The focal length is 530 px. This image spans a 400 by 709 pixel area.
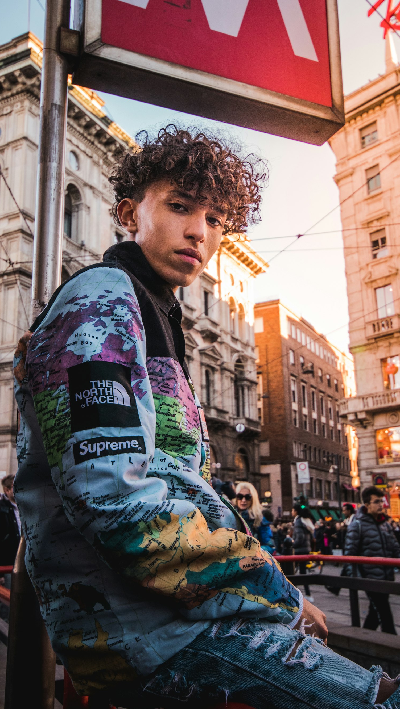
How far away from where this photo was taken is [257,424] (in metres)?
32.7

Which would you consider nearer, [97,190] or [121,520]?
[121,520]

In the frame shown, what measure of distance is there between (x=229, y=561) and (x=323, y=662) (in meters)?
0.19

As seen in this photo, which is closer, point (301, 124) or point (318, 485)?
point (301, 124)

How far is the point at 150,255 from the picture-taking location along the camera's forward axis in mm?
1234

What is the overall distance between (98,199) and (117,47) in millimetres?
21653

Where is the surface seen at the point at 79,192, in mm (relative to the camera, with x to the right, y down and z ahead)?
(-4836, -6503, 21416)

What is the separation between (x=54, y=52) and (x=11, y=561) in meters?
5.36

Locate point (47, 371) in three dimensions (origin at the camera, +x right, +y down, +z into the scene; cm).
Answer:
(-24, 3, 84)

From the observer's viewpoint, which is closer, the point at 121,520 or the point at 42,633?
the point at 121,520

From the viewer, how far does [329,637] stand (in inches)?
186

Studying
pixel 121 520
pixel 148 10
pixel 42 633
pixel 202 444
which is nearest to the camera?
pixel 121 520

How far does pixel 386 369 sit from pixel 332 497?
26.3m

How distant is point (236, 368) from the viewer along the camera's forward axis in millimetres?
32736

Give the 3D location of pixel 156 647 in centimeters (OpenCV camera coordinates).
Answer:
(-6, 42, 75)

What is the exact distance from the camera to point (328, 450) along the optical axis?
1927 inches

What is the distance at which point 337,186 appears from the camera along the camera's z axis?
2772 cm

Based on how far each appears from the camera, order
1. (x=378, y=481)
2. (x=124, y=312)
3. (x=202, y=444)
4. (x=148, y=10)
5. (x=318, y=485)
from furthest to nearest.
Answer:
1. (x=318, y=485)
2. (x=378, y=481)
3. (x=148, y=10)
4. (x=202, y=444)
5. (x=124, y=312)

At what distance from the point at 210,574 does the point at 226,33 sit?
1.89m

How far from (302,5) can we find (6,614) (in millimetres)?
5668

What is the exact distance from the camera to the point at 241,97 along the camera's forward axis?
190 centimetres

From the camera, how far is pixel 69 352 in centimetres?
81

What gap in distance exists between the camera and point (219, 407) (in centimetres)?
2925
